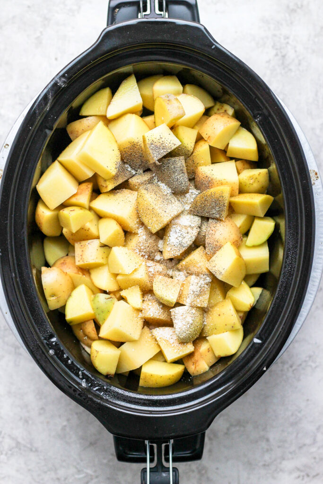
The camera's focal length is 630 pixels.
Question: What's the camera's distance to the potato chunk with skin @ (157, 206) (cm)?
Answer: 52.0 cm

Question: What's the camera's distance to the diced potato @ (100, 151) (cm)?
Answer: 51.2 cm

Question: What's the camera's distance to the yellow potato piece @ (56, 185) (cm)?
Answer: 51.4 cm

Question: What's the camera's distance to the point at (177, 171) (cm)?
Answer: 52.6 cm

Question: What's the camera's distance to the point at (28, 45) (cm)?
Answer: 60.4 cm

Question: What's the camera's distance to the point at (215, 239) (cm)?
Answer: 52.6 cm

